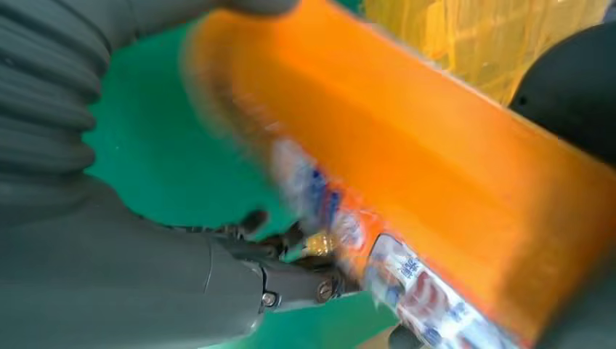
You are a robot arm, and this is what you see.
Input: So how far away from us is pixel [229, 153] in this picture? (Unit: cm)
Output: 27.7
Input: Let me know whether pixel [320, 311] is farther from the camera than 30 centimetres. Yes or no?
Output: Yes
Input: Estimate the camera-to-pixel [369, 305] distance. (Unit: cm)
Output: 59.6
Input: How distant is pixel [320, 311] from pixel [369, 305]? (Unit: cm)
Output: 12.4
